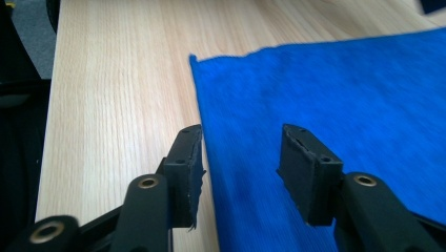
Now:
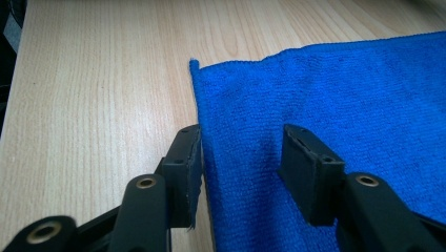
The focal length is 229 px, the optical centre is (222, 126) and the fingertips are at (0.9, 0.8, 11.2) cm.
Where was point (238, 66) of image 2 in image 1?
[227, 61]
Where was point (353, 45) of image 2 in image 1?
[317, 46]
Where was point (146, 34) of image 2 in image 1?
[155, 35]
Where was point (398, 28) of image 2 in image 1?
[353, 33]
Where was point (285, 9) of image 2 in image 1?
[264, 17]
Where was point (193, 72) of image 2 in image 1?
[192, 65]
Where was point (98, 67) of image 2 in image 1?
[118, 61]
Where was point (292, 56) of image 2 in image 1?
[269, 53]
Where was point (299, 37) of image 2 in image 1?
[275, 39]
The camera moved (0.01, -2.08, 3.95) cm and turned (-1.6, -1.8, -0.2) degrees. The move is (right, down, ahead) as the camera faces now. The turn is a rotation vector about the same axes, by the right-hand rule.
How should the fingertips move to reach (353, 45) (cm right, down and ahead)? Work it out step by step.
Match in image 1: (317, 46)
Lens distortion: small
Without the rotation = (317, 46) rotated by (1.6, 1.8, 0.2) degrees = (327, 38)
Parallax in x = 327 - 353 = -26 px
Pixels from centre = 327 - 222 = 105 px
Depth = (focal length * move right - pixels from centre * move ahead) / parallax = (229 * 0.01 - 105 * 3.95) / (-26) = (2.29 - 414.75) / (-26) = -412.46 / (-26) = 15.9 cm
Right of the camera ≈ 9.3 cm
Down from the camera ≈ -5.7 cm
From the fingertips = (right, down, depth) - fingertips = (9.3, -5.7, 15.9) - (0.9, 0.8, 11.2) = (8.4, -6.5, 4.7) cm
Would closing now pinch that exact spot? no
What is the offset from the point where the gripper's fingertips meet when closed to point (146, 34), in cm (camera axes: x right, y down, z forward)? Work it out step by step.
Match in image 1: (155, 35)
Lens distortion: small
Without the rotation = (155, 35) rotated by (1.6, 1.8, 0.2) degrees = (162, 28)
Parallax in x = 162 - 146 = 16 px
Pixels from centre = 162 - 222 = -60 px
Depth = (focal length * move right - pixels from centre * move ahead) / parallax = (229 * 0.01 - (-60) * 3.95) / 16 = (2.29 - (-237)) / 16 = 239.29 / 16 = 15.0 cm
Right of the camera = (x - centre x) * depth / focal length = (146 - 222) * 15.0 / 229 = -5.0 cm
Down from the camera = (y - centre y) * depth / focal length = (34 - 126) * 15.0 / 229 = -6.0 cm
From the fingertips = (right, down, depth) - fingertips = (-5.0, -6.0, 15.0) - (0.9, 0.8, 11.2) = (-5.9, -6.8, 3.8) cm
Would closing now pinch that exact spot? no
